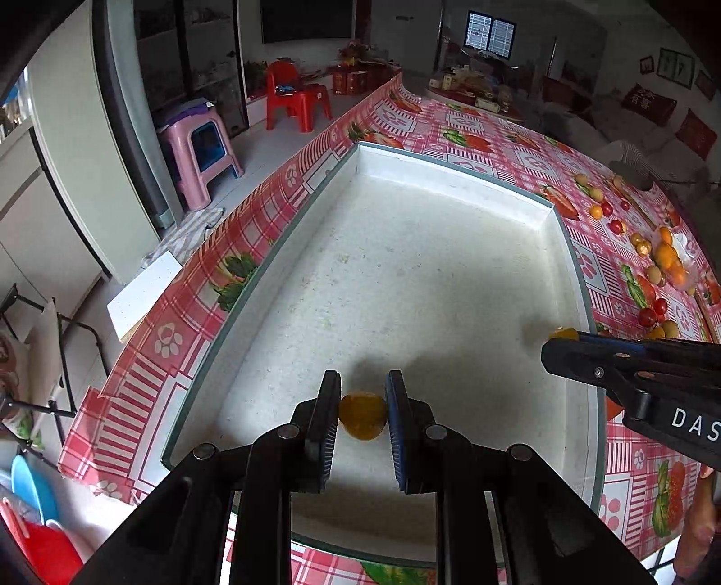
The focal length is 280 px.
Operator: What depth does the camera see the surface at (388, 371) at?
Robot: 14.7 cm
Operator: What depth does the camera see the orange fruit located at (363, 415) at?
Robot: 10.9 cm
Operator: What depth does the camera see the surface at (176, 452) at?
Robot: 9.3 cm
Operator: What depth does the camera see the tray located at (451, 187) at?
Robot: 24.3 cm
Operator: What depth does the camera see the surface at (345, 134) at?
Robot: 27.3 cm
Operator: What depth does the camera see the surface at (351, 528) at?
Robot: 10.0 cm
